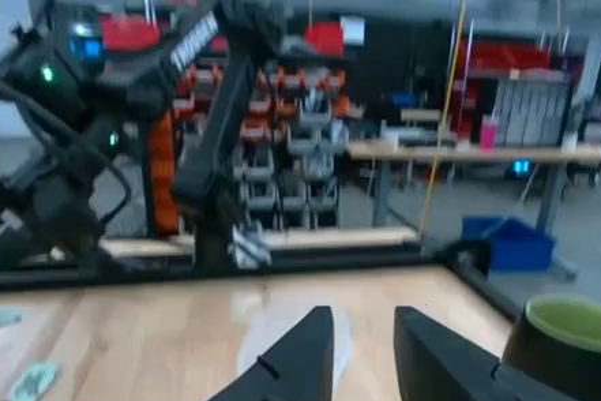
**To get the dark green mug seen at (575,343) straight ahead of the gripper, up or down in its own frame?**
Down.

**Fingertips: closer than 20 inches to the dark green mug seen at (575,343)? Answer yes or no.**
Yes.

